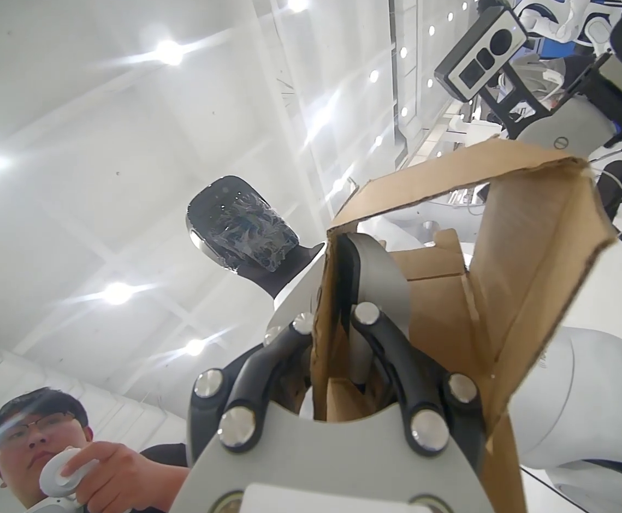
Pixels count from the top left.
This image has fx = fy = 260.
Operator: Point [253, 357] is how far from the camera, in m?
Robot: 0.081
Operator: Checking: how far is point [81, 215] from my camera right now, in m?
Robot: 2.583
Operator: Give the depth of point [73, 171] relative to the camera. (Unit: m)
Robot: 2.410
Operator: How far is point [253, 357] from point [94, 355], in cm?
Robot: 422.8
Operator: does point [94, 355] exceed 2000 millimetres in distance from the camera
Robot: Yes
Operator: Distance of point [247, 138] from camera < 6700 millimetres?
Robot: Yes
